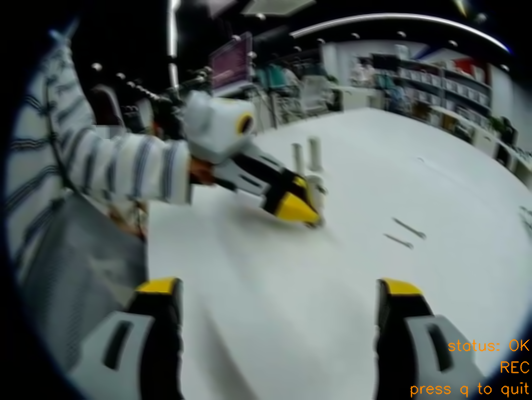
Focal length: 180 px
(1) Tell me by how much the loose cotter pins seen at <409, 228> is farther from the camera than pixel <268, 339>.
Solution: ~6.2 centimetres
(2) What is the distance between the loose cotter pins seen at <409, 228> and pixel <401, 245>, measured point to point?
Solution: ~3.5 centimetres
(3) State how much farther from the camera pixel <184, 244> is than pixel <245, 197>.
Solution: ~3.9 centimetres
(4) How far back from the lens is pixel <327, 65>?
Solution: ~420.3 centimetres
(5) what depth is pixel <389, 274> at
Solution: ~14.7 centimetres
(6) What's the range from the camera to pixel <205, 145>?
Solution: ~16.9 centimetres
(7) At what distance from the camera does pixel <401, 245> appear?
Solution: ~17.0 centimetres
